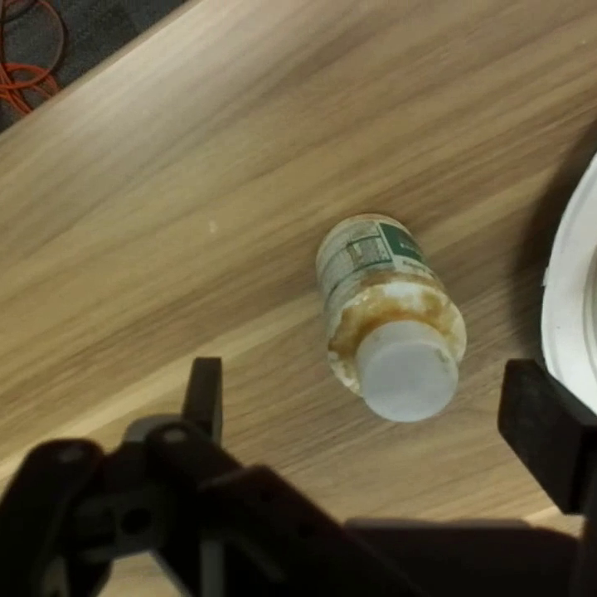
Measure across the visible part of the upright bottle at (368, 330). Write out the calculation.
Real span ~ 4.0 cm
Edges: (326, 357), (442, 284)
Span in pixels = sqrt((442 - 326)**2 + (357 - 284)**2) = 137 px
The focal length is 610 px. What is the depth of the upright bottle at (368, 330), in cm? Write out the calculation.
Distance = focal length * real span / span in pixels = 610 * 4.0 / 137 = 17.8 cm
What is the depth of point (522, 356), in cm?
26.9
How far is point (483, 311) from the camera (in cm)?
26.0
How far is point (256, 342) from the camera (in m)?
0.27
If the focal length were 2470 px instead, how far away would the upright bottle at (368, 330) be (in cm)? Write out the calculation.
Distance = focal length * real span / span in pixels = 2470 * 4.0 / 137 = 72.1 cm
